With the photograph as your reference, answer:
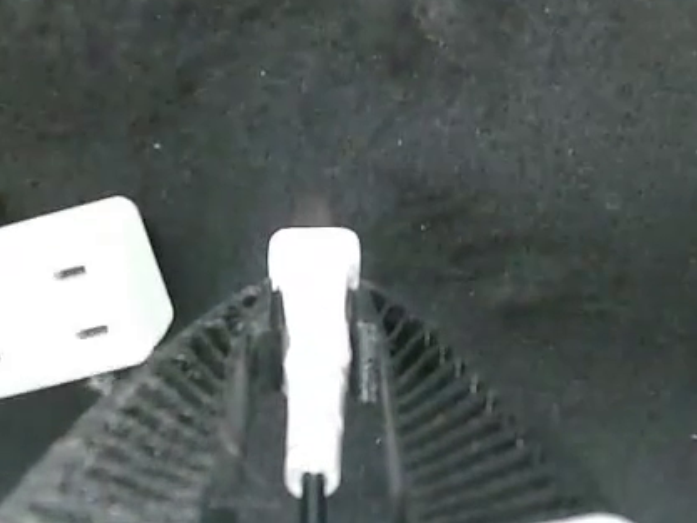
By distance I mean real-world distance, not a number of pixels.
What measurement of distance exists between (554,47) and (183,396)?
10.3 centimetres

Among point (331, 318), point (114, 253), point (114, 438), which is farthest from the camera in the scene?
point (114, 253)

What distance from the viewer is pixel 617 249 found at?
15.6 cm

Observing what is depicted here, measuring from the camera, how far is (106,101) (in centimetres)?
15.4

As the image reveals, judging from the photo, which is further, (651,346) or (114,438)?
(651,346)

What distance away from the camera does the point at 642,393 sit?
0.160m

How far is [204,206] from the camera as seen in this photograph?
0.513 feet

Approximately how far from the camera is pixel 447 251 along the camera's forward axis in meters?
0.157

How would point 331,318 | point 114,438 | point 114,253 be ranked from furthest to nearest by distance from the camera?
point 114,253
point 331,318
point 114,438

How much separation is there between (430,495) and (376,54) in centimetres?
9.5

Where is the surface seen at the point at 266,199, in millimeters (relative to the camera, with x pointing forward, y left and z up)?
(156, 17, 13)

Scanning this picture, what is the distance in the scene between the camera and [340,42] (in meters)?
0.151

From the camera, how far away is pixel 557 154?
0.154 m

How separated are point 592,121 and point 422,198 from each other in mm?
38

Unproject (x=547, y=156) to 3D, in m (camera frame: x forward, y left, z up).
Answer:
(0.154, -0.041, 0.022)

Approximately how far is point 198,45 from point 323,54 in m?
0.025

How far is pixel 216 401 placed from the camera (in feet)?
0.312

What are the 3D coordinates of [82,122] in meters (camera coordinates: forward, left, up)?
(0.155, 0.054, 0.028)

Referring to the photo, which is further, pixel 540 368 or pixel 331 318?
pixel 540 368

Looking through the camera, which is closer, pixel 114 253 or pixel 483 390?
pixel 483 390

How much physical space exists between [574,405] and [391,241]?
51mm

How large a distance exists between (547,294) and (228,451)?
0.088m

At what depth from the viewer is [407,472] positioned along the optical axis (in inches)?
3.52
